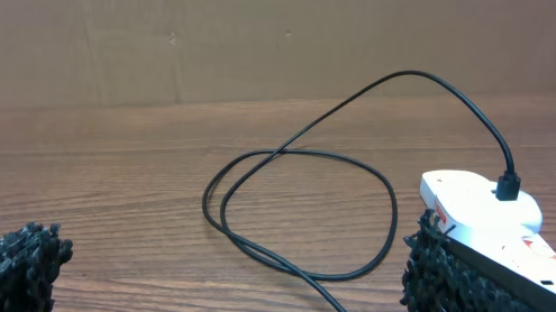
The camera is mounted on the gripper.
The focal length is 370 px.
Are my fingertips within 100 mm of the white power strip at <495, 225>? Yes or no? no
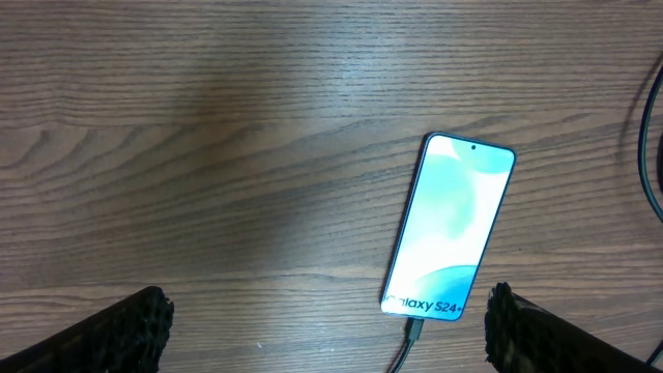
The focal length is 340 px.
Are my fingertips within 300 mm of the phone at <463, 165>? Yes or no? yes
